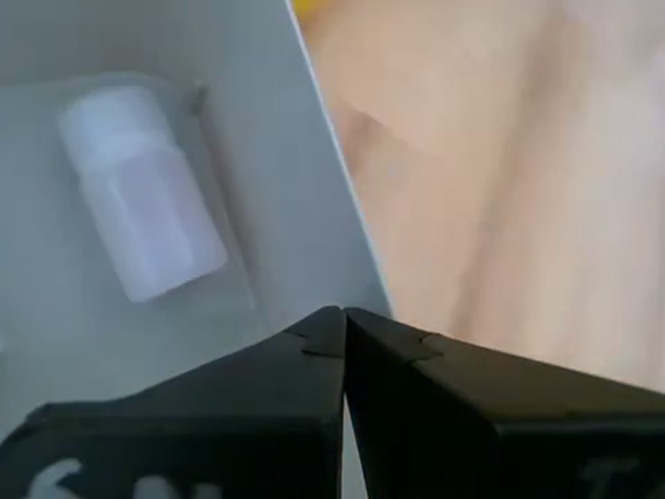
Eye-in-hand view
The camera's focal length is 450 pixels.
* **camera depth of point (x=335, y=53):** 21 cm.
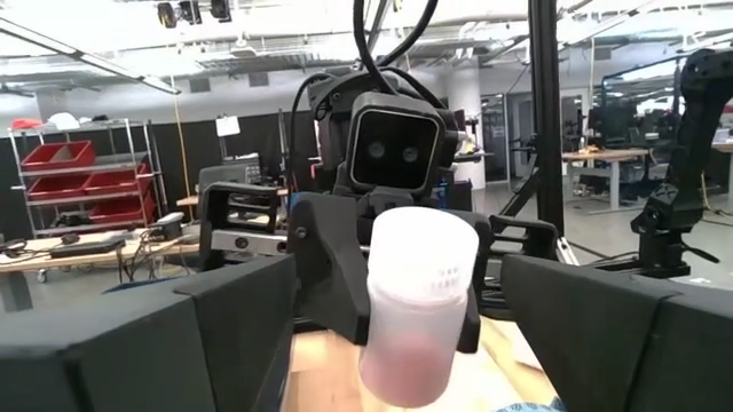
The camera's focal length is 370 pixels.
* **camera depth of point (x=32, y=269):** 169 cm.
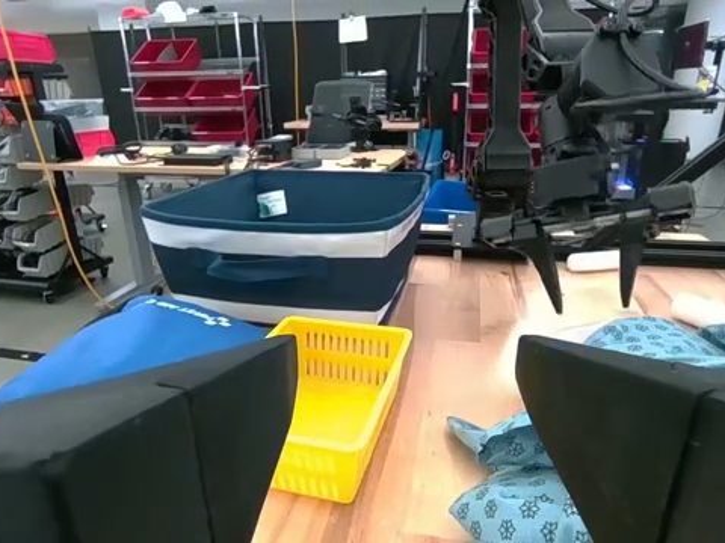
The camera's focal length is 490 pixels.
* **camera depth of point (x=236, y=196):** 71 cm.
